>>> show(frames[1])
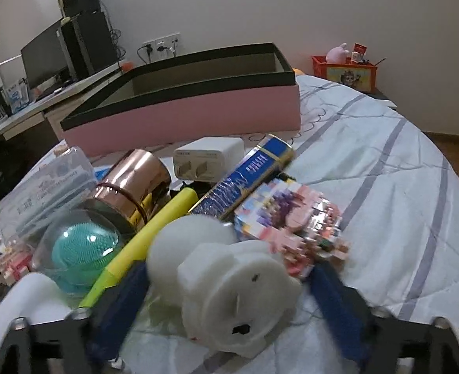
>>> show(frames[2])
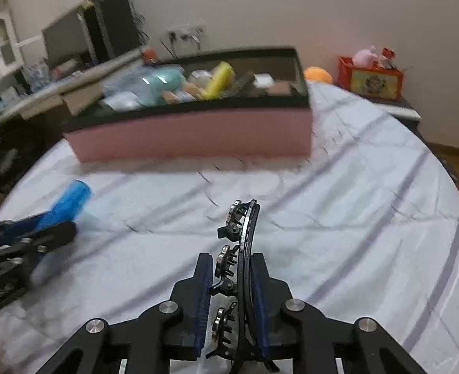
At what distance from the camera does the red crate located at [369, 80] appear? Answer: about 0.953 meters
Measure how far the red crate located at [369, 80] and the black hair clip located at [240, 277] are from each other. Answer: about 1.226 meters
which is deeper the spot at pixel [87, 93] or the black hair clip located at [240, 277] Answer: the spot at pixel [87, 93]
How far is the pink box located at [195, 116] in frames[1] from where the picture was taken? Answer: about 0.227 meters
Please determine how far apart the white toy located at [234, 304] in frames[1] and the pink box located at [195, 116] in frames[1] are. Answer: about 0.192 meters
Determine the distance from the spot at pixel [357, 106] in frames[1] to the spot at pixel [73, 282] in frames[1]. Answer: about 0.320 meters
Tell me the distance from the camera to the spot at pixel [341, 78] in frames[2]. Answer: about 1.081 meters
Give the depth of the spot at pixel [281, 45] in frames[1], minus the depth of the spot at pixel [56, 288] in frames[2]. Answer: 1.031 meters
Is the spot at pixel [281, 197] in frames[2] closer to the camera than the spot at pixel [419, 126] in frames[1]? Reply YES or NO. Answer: YES
